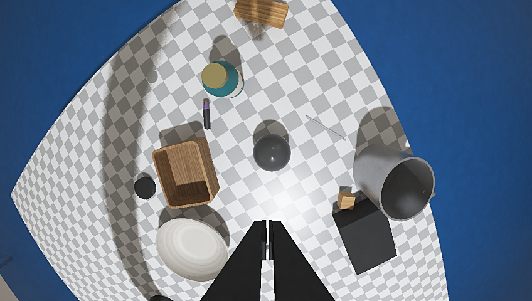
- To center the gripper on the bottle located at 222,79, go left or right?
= left
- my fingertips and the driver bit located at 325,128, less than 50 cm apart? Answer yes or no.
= Yes
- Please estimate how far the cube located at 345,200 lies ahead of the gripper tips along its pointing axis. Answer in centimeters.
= 24.3
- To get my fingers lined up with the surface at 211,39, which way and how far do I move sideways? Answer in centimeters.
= left by 9.0
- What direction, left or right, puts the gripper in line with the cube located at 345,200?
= right
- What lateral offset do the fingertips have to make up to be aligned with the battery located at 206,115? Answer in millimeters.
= left by 95
